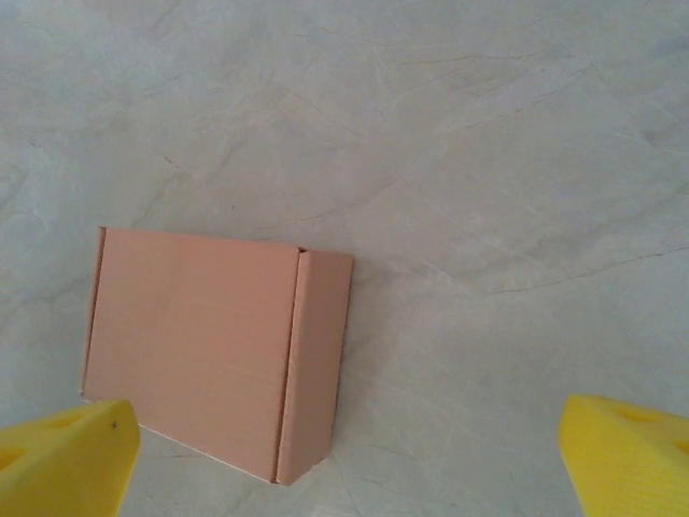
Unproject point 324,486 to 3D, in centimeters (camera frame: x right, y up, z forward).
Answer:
(-0.8, -11.5, 21.3)

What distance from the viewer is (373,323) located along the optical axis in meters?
0.207

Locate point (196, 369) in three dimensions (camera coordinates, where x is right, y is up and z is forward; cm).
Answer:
(-6.9, -5.3, 20.3)

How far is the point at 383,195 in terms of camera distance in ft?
0.687

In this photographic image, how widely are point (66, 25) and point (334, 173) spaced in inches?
12.60

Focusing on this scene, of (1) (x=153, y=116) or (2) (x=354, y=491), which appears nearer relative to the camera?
(2) (x=354, y=491)

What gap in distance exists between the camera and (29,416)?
35.1 centimetres

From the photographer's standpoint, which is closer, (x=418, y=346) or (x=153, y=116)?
(x=418, y=346)

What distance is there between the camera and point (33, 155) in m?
0.378

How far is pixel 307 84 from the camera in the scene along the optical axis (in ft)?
0.776

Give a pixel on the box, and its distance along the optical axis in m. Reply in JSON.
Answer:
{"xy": [210, 350], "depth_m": 0.199}

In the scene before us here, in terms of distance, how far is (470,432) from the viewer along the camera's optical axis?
0.181 meters

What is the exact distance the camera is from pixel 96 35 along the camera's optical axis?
1.128 ft

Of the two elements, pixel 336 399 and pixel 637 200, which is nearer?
pixel 637 200

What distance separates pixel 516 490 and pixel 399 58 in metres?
0.203

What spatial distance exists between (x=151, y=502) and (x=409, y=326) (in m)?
0.214

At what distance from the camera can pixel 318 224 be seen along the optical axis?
0.743 ft

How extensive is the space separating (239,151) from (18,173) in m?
0.271
